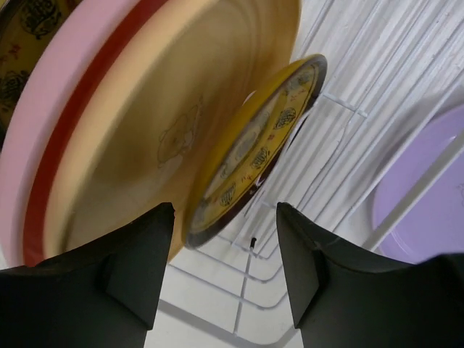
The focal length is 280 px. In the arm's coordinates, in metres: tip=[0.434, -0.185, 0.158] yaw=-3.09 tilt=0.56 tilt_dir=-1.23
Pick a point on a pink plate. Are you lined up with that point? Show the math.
Pink plate: at (40, 109)
Going straight down, the gripper lands at: (241, 170)
Gap right in the picture ≈ -0.037 m
Gap up in the picture ≈ 0.059 m
Picture right, in the arm's axes = (cos(yaw), sin(yaw)) = (cos(-3.09), sin(-3.09)) = (-0.999, -0.052)
Picture up, in the arm's axes = (-sin(yaw), cos(yaw)) = (0.052, -0.999)
Move = gap right × picture right + gap up × picture up = -0.037 × (-0.999, -0.052) + 0.059 × (0.052, -0.999) = (0.040, -0.057) m
New position = tip + move = (0.434, -0.185) + (0.040, -0.057) = (0.474, -0.242) m
Distance to move = √(0.040² + (-0.057)²) = 0.070 m
Lined up (within 0.02 m)? 0.070 ≥ 0.02, so no
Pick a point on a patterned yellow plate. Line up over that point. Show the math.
Patterned yellow plate: at (254, 155)
Going straight down, the gripper lands at: (241, 170)
Gap right in the picture ≈ 0.009 m
Gap up in the picture ≈ 0.010 m
Picture right, in the arm's axes = (cos(yaw), sin(yaw)) = (cos(-3.09), sin(-3.09)) = (-0.999, -0.052)
Picture up, in the arm's axes = (-sin(yaw), cos(yaw)) = (0.052, -0.999)
Move = gap right × picture right + gap up × picture up = 0.009 × (-0.999, -0.052) + 0.010 × (0.052, -0.999) = (-0.008, -0.010) m
New position = tip + move = (0.434, -0.185) + (-0.008, -0.010) = (0.426, -0.195) m
Distance to move = √((-0.008)² + (-0.010)²) = 0.013 m
Lined up before moving (within 0.02 m)? 0.013 < 0.02, so yes
